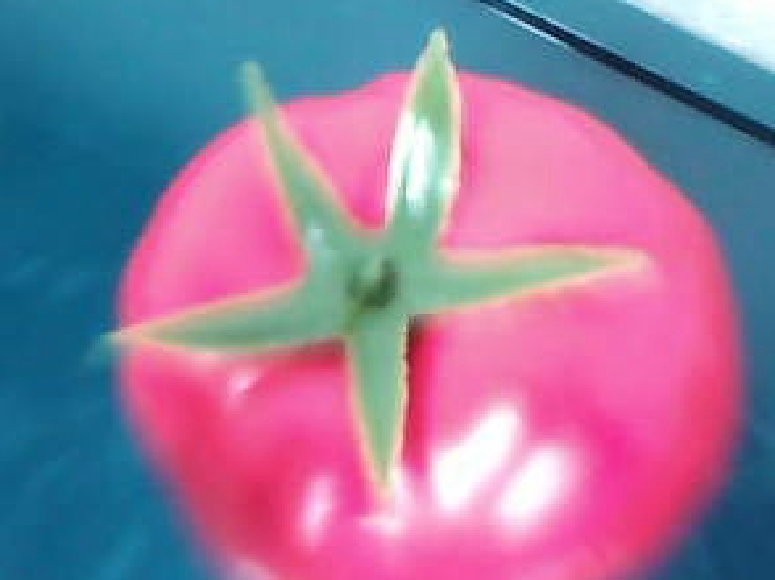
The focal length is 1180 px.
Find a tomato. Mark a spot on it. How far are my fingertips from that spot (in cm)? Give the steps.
Where the fingertips would meet: at (404, 553), depth ≈ 12.3 cm
Tomato: at (430, 330), depth ≈ 13.6 cm
Forward = object depth - fingertip depth = 13.6 - 12.3 = 1.3 cm
Right of the fingertips ≈ 0.3 cm
Down from the fingertips ≈ -2.2 cm
Straight-line distance = √(forward² + right² + down²) = √(1.3² + 0.3² + (-2.2)²) = 2.6 cm
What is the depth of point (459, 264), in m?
0.136
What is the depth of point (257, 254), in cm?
14.0
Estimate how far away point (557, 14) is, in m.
0.213
